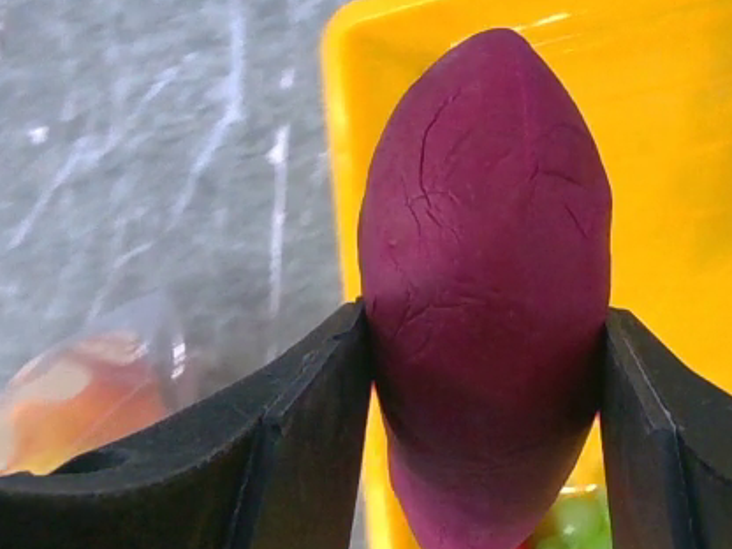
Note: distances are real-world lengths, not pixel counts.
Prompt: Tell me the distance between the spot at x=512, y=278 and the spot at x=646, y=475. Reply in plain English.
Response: That's roughly 4 cm.

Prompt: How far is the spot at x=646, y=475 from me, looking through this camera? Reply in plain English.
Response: Close to 8 cm.

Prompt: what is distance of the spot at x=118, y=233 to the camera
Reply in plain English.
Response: Estimated at 46 cm.

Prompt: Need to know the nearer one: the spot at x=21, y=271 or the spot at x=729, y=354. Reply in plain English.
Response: The spot at x=729, y=354, by the look of it.

